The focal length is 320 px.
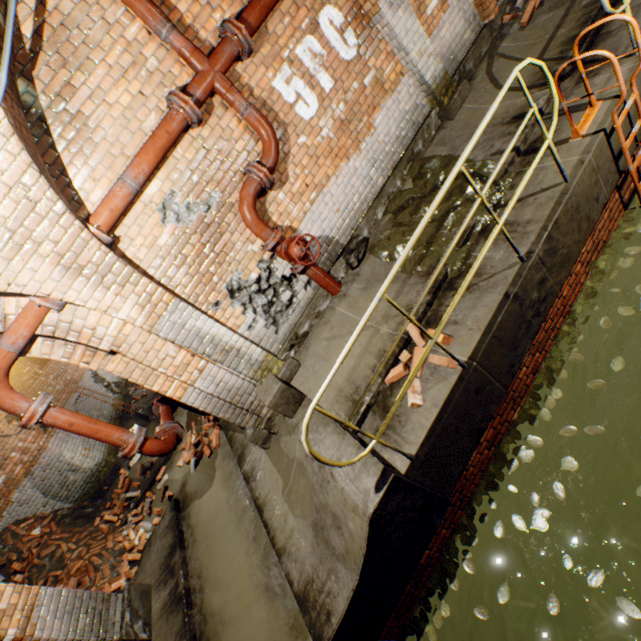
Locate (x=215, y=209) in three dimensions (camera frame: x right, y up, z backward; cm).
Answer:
(-127, 134, -388)

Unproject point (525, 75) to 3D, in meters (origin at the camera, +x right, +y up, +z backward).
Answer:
(2.96, 3.53, -4.62)

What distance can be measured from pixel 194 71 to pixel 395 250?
3.08 meters

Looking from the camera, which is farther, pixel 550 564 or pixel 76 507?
pixel 76 507

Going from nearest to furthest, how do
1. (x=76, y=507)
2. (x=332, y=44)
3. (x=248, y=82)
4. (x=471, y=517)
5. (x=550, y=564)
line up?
1. (x=471, y=517)
2. (x=248, y=82)
3. (x=332, y=44)
4. (x=550, y=564)
5. (x=76, y=507)

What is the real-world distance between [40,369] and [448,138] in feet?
43.3

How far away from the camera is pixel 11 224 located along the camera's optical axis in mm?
2672

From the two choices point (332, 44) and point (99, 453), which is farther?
point (99, 453)

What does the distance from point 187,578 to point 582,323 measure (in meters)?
6.42

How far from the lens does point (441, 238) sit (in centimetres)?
405

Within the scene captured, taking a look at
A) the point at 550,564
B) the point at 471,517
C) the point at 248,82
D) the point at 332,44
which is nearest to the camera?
the point at 471,517

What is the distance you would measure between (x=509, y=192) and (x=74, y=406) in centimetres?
1252

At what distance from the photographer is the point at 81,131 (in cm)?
318

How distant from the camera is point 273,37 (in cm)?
384

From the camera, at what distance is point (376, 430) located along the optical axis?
11.4 feet

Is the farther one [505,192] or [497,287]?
[505,192]

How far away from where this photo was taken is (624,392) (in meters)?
5.08

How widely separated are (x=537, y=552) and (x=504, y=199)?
497 centimetres

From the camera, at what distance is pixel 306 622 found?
9.89ft

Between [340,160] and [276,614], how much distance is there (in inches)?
224

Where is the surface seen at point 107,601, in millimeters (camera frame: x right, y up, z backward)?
(-3102, -4095, -4672)

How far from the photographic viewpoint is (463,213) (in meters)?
3.99

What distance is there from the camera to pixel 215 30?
3.55 metres
